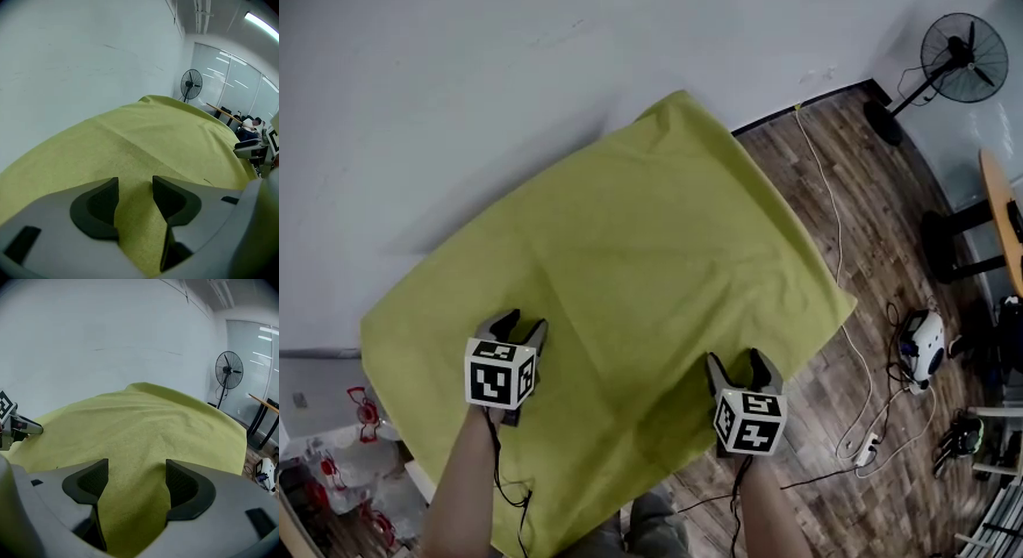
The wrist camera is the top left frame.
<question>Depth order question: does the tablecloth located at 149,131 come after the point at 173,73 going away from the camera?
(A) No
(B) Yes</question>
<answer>A</answer>
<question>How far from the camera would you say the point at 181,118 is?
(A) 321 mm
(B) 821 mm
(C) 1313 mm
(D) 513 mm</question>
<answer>A</answer>
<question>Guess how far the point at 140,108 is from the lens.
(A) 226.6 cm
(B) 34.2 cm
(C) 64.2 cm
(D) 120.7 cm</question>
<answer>B</answer>
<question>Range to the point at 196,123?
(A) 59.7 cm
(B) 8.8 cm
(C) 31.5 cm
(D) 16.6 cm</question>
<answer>C</answer>
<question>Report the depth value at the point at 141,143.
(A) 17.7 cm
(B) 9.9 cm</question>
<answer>A</answer>
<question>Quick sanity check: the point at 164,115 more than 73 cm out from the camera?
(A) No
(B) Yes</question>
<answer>A</answer>
